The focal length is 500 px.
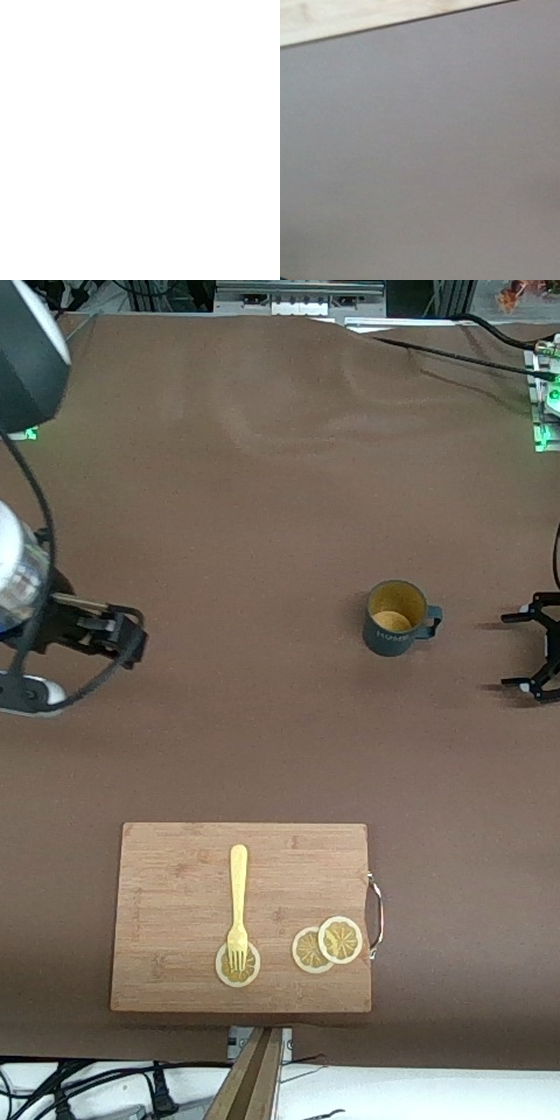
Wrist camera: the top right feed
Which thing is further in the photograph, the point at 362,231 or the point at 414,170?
the point at 362,231

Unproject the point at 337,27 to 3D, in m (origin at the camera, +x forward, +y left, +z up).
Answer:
(0.515, 0.079, 0.111)

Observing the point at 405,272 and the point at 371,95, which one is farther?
the point at 405,272

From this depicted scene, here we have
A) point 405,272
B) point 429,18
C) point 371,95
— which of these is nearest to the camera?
point 429,18

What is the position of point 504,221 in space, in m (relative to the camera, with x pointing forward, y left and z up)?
(0.526, -0.090, -0.086)

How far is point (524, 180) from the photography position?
1.672ft

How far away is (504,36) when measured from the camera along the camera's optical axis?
0.48 metres

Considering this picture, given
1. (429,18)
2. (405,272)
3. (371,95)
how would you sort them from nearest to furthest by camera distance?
(429,18)
(371,95)
(405,272)

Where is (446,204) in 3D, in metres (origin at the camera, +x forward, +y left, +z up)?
(0.541, -0.030, -0.068)

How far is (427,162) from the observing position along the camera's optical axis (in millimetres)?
536

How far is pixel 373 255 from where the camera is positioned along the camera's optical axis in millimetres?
581

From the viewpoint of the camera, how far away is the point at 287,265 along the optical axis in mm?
617

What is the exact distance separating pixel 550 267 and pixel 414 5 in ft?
1.00

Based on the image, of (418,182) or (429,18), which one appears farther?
(418,182)

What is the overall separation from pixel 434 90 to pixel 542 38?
4.74 inches

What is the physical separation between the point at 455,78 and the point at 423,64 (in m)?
0.04

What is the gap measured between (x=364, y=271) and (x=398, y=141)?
0.16m

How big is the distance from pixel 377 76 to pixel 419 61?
4.7 cm

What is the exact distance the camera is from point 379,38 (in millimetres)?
519

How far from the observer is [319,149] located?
56.9 cm

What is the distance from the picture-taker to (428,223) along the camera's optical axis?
55.2 cm

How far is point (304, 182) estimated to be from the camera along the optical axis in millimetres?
584

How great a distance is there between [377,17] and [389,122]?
10.8cm
